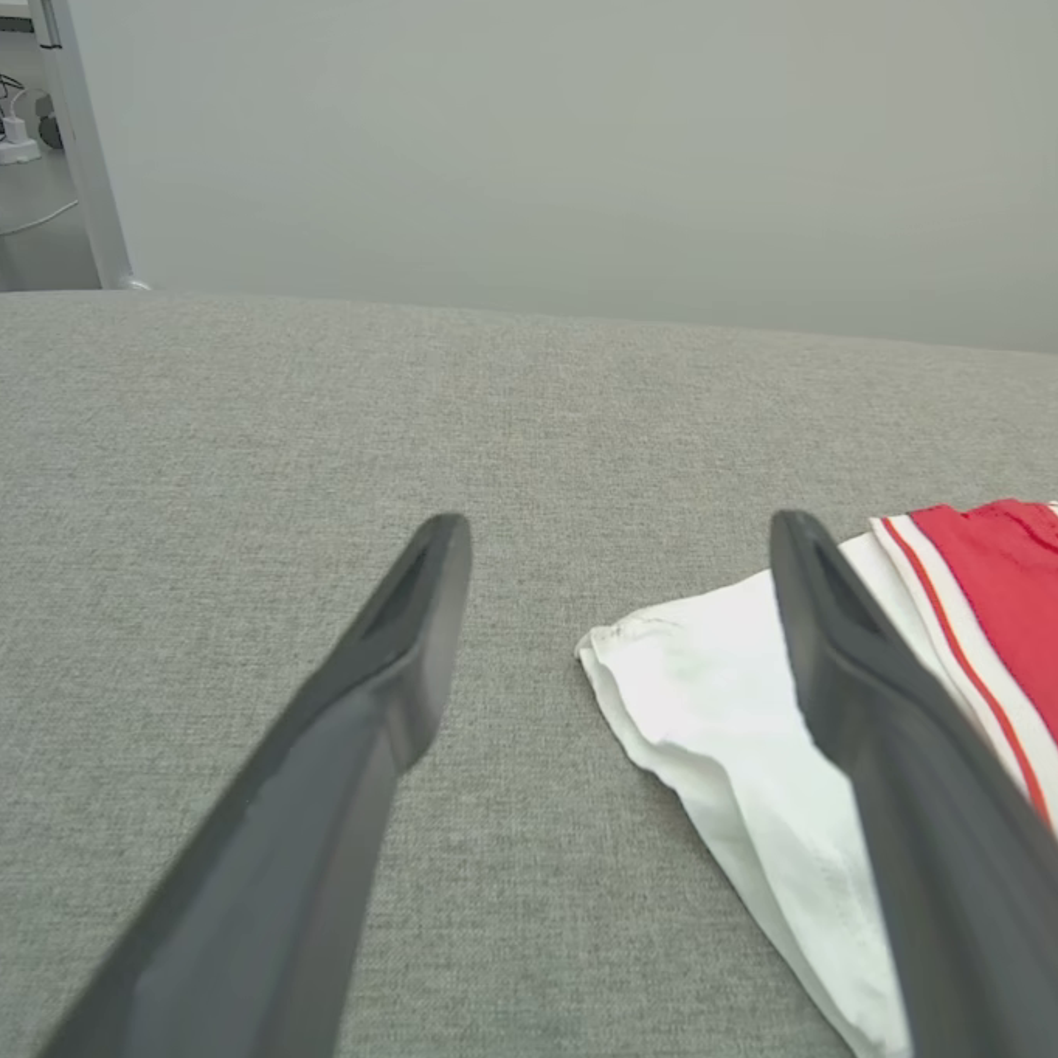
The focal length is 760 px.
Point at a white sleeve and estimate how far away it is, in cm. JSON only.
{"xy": [688, 661], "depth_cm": 21.8}
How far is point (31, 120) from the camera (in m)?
1.629
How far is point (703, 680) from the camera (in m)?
0.213
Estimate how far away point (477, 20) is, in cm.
52.9
